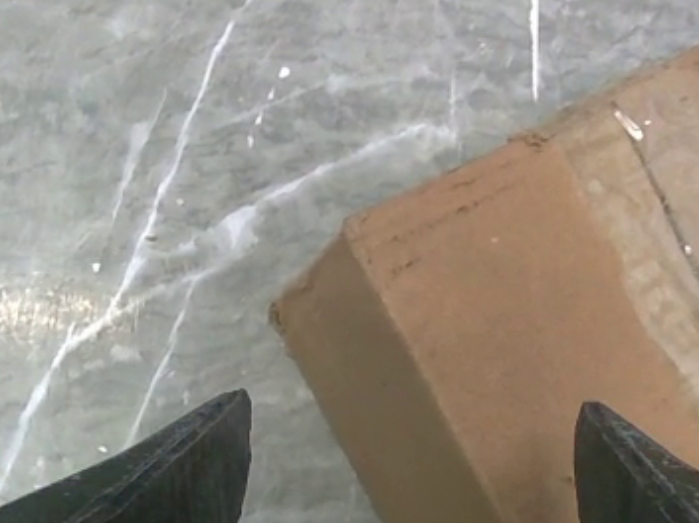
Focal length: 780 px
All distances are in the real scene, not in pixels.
spatial distance the spot at (335, 34) to the spot at (44, 6)	9.8 cm
the spot at (335, 34) z-depth	29.8 cm
closest to lens, the spot at (303, 16) or the spot at (84, 321)	the spot at (84, 321)
estimated depth of the spot at (351, 508)	26.2 cm
depth gap the spot at (44, 6) vs the spot at (440, 197)	9.5 cm
